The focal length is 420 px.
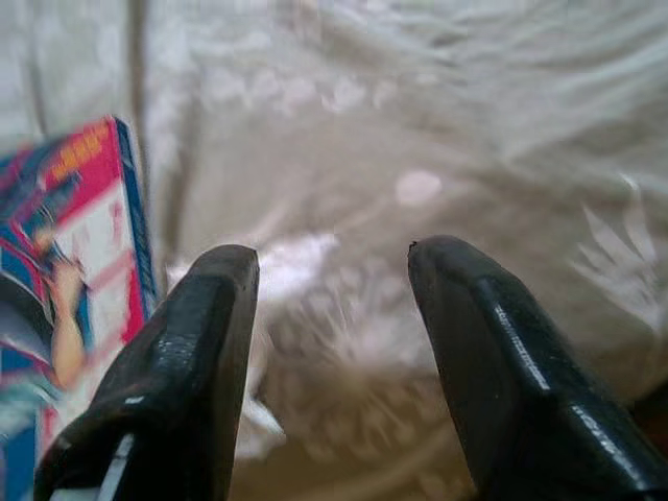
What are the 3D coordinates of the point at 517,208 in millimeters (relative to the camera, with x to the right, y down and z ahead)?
(84, -18, 189)

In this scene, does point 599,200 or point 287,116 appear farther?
point 287,116

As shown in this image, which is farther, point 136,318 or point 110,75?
point 110,75

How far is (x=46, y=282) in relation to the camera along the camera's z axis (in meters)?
0.195

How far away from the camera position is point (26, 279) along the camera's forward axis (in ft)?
0.649

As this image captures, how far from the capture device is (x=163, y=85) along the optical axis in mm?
258

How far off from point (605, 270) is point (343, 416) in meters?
0.128

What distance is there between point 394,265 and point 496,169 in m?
0.069

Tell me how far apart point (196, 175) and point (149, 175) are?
25mm

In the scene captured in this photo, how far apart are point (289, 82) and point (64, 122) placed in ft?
0.455

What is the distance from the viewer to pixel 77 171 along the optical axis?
0.223 m

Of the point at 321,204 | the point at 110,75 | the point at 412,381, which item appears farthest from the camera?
the point at 110,75

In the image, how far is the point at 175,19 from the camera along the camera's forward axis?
0.947ft

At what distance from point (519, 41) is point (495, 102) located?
0.053 meters

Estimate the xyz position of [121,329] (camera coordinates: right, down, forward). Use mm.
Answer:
(-88, 34, 176)

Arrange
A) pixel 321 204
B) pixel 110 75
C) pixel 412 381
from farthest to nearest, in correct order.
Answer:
1. pixel 110 75
2. pixel 321 204
3. pixel 412 381

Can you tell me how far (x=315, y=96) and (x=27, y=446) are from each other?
0.209 meters

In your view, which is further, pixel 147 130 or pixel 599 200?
pixel 147 130

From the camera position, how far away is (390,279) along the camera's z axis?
0.182 m

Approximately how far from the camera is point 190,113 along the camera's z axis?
0.243 meters

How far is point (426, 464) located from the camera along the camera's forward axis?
0.178 m

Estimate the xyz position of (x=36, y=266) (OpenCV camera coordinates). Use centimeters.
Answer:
(-14.1, 0.9, 20.0)

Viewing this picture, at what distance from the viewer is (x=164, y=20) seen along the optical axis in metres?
0.289
